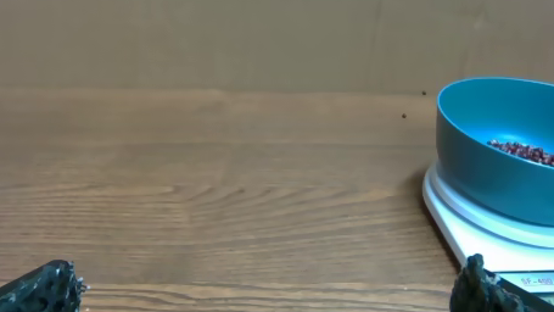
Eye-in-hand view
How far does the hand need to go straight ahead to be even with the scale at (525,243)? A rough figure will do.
approximately 0.17 meters
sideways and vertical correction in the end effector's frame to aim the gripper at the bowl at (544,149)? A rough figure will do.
right: 0.27 meters, down: 0.10 meters
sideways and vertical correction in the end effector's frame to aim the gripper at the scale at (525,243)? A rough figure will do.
right: 0.19 meters, down: 0.13 meters
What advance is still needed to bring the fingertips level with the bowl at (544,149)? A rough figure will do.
approximately 0.28 meters
